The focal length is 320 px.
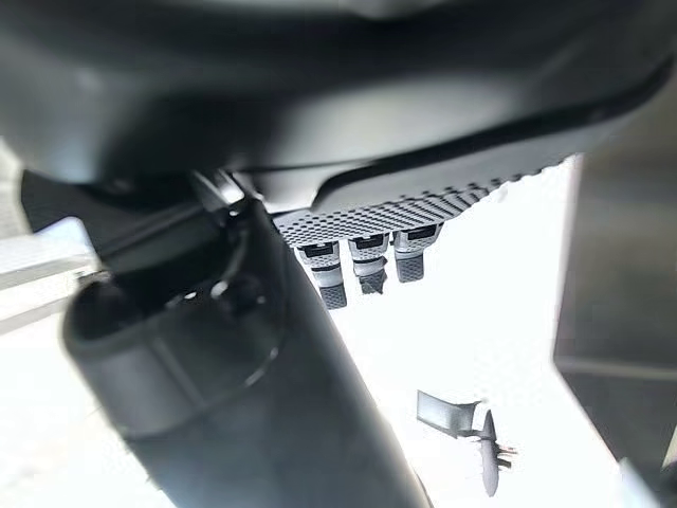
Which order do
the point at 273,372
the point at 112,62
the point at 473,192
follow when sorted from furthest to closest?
the point at 473,192, the point at 273,372, the point at 112,62

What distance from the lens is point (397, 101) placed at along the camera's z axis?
0.05 metres

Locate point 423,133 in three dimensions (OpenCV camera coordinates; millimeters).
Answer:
(16, -24, 59)

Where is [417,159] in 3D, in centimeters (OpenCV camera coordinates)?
(1.6, -2.2, 6.6)

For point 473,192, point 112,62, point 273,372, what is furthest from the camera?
point 473,192

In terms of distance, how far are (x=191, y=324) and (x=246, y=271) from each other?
0.01m

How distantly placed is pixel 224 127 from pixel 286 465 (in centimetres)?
6.4

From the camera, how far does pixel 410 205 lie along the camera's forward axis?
0.10 metres

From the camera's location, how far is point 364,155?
0.201ft

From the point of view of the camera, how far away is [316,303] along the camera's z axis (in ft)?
0.24

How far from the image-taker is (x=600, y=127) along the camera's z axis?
2.46 inches

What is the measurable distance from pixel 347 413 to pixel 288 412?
14 mm

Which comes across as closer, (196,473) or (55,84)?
(55,84)

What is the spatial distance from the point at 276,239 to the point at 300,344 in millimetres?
22

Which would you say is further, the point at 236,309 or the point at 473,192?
the point at 473,192

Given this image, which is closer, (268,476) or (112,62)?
(112,62)

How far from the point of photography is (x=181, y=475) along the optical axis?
0.06 metres

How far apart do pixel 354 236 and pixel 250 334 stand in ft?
0.25

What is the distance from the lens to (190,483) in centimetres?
6.3

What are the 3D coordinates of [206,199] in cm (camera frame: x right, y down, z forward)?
(-2.4, -1.2, 5.8)

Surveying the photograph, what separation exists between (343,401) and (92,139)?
66mm

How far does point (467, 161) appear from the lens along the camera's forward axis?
0.07 m

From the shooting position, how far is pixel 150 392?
0.188ft
